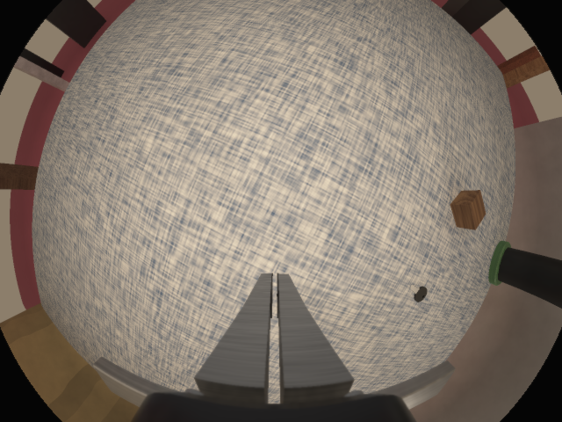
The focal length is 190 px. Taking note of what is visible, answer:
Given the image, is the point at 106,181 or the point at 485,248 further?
the point at 485,248

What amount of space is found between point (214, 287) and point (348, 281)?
13.6cm

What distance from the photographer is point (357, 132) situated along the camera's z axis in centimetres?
16.8

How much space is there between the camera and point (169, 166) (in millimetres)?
165

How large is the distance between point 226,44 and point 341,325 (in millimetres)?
355

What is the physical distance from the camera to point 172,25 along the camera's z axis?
5.95 inches

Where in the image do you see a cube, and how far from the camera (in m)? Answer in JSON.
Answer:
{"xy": [468, 209], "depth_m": 0.145}

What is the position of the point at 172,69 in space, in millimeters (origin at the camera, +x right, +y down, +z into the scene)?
(-132, -173, 158)

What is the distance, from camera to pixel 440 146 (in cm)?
17.1

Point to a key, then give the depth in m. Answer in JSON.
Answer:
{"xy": [419, 293], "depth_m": 0.177}

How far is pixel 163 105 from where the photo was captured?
6.32 inches

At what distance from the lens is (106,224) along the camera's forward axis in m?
0.17

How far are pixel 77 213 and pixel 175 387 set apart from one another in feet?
1.04

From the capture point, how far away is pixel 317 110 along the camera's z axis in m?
0.17

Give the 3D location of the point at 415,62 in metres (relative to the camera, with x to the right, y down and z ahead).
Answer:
(0.196, -0.215, 0.164)

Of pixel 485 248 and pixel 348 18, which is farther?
pixel 485 248

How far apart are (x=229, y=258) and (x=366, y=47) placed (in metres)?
0.30

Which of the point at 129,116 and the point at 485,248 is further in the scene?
the point at 485,248

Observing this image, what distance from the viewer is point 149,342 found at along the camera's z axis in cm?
17.5
